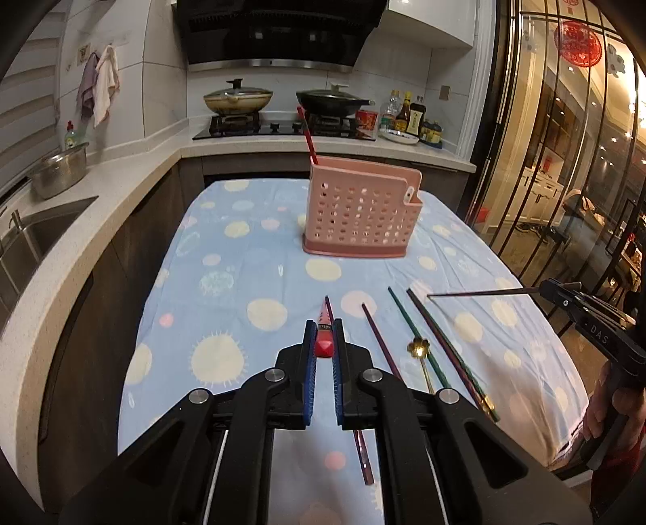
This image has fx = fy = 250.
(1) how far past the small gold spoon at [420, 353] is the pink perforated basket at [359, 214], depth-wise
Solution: Estimated 0.09 m.
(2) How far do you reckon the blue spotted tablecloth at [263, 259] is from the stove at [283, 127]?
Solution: 0.81 m
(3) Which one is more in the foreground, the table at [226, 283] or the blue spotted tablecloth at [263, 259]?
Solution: I'd say the table.
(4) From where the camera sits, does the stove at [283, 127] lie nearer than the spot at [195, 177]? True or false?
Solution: false
